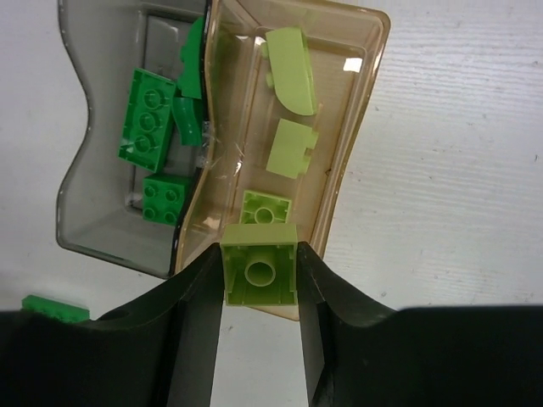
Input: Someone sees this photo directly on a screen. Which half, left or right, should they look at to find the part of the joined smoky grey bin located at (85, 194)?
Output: left
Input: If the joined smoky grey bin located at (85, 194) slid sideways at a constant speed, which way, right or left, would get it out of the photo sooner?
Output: left
